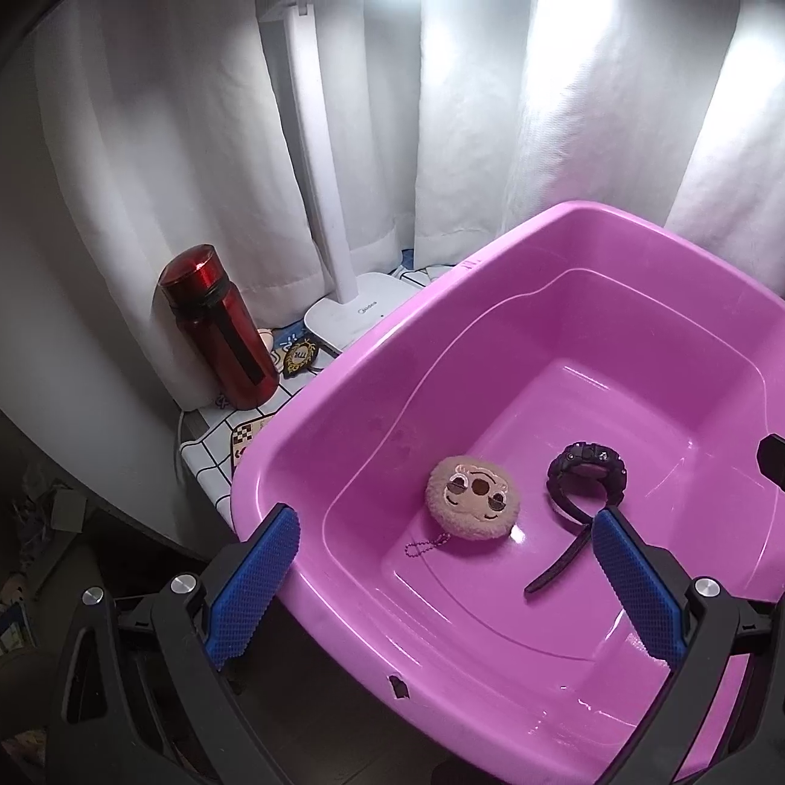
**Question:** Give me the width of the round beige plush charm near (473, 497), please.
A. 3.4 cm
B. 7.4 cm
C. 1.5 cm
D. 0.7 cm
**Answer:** B.

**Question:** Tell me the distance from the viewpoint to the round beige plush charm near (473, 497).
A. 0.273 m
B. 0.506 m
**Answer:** A.

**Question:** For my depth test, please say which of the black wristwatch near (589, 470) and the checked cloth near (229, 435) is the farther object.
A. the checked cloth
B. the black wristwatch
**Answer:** A.

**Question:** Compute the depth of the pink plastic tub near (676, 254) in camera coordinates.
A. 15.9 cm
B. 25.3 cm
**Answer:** B.

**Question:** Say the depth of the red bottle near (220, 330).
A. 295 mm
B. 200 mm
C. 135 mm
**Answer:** A.

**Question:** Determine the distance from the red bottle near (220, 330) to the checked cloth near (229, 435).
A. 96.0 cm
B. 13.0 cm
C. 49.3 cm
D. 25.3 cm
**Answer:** B.

